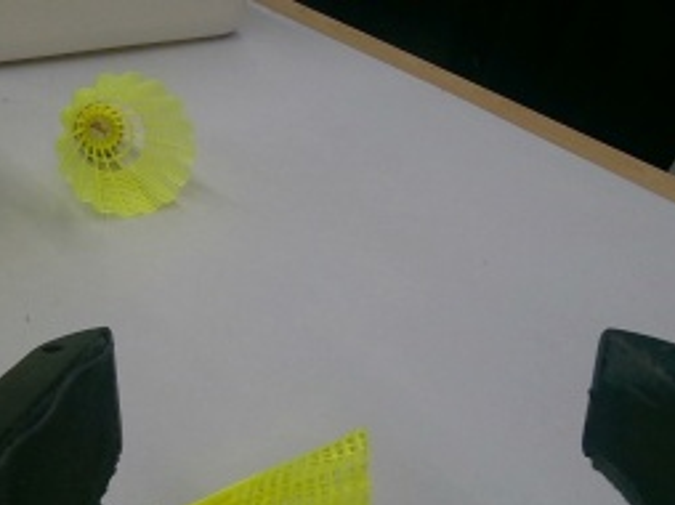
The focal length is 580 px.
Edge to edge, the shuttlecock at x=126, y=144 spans 6.1 cm.
